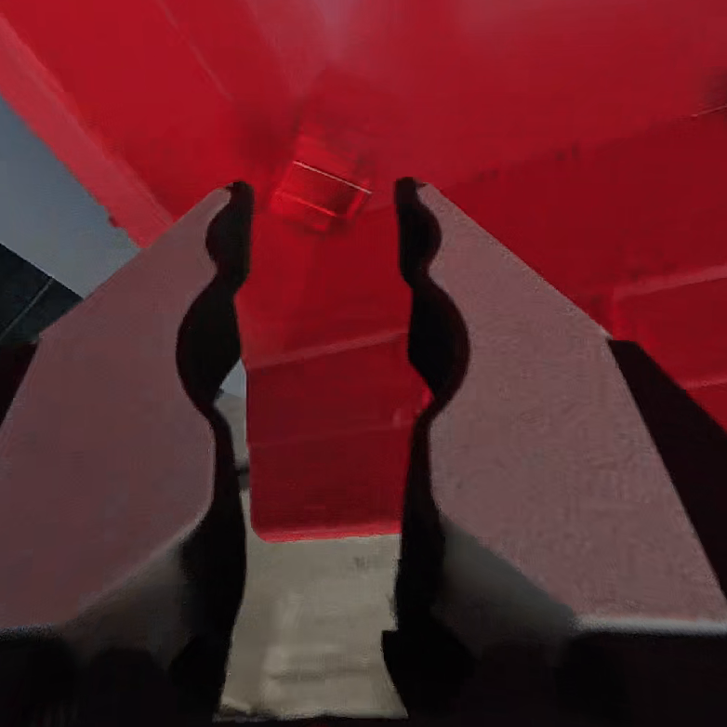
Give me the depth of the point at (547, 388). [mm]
90 mm

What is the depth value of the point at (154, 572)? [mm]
70 mm

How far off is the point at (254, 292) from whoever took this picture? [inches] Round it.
8 in

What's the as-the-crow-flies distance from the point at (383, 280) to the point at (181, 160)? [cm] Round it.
7 cm

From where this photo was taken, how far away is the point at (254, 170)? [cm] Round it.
21 cm

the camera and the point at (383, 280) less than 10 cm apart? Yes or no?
No

